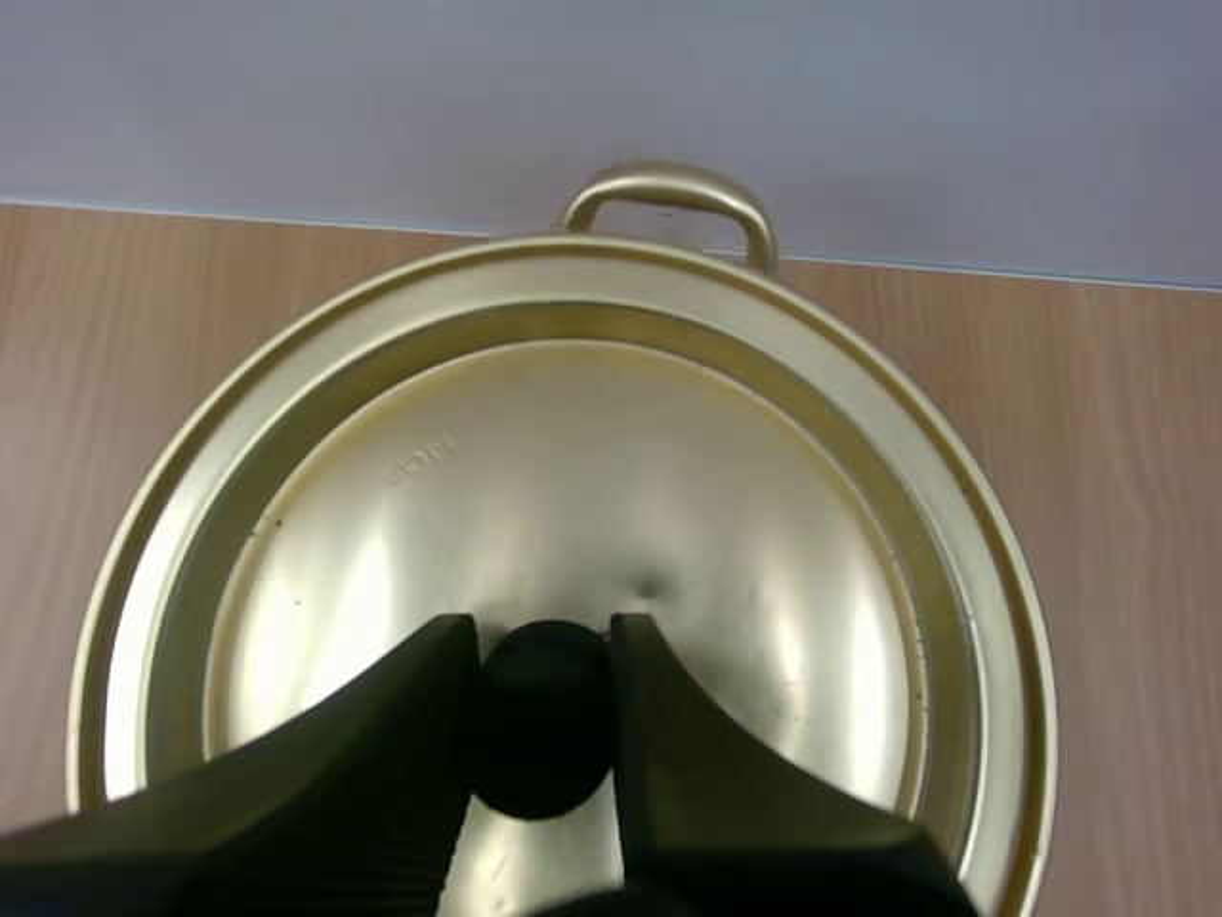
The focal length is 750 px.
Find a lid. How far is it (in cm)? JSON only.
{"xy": [575, 425], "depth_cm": 14.6}
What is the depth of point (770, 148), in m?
0.200
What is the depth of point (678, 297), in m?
0.140
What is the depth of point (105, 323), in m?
0.248
